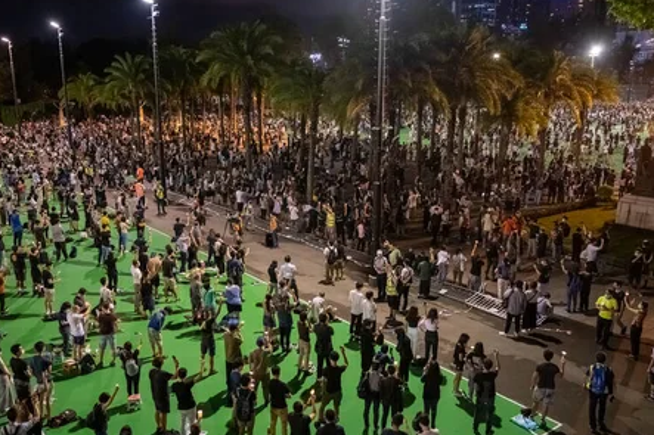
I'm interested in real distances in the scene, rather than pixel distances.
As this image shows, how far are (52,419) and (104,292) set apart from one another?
11.6 ft

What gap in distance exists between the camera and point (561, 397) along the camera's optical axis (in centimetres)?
1294

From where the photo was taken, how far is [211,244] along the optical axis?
21.2 m

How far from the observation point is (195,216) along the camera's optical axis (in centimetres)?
2462

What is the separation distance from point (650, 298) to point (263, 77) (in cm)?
2811

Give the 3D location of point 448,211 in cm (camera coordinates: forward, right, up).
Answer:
(2769, 525, 25)

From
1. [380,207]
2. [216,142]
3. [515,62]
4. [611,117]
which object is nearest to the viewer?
[380,207]

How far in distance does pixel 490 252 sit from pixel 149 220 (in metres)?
16.9

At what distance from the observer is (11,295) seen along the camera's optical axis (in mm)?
18553

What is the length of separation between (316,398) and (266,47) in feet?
105

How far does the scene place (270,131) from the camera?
66.1 m

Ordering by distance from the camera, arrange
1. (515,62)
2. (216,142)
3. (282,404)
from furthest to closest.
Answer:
1. (216,142)
2. (515,62)
3. (282,404)

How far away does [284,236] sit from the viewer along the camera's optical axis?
87.5 ft

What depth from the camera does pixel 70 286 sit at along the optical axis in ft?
65.0

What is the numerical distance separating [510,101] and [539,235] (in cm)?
1249

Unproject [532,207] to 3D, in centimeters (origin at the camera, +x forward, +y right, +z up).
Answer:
(3293, 1053, 52)

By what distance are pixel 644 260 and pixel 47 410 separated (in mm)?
17143

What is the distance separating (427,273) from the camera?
18512 millimetres

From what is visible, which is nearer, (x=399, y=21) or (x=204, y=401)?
(x=204, y=401)

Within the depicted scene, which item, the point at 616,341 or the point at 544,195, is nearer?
the point at 616,341

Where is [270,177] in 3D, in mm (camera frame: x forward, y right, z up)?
(36228, -3255, 2301)

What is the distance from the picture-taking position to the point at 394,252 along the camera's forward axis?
18.5m

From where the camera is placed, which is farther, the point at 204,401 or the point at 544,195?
the point at 544,195
